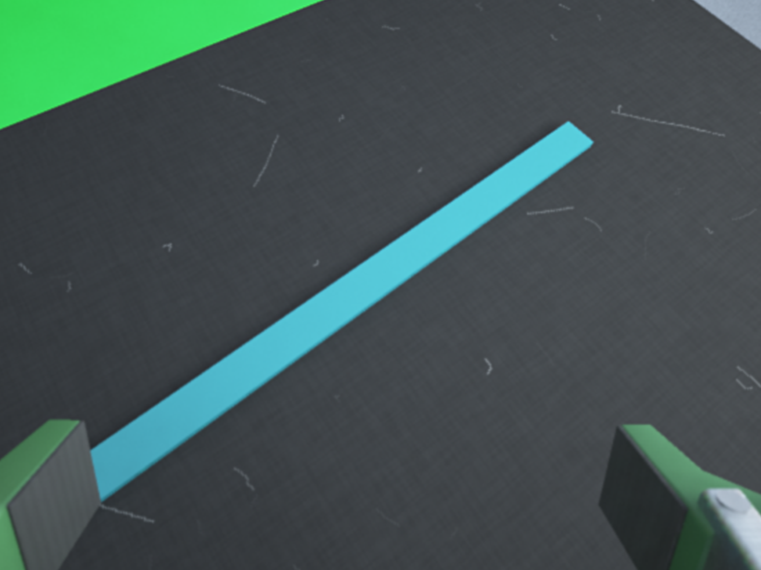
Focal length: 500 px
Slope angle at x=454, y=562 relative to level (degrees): 0
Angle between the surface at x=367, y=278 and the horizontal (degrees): 0
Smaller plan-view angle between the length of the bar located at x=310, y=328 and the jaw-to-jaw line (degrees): 39
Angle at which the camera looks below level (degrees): 64
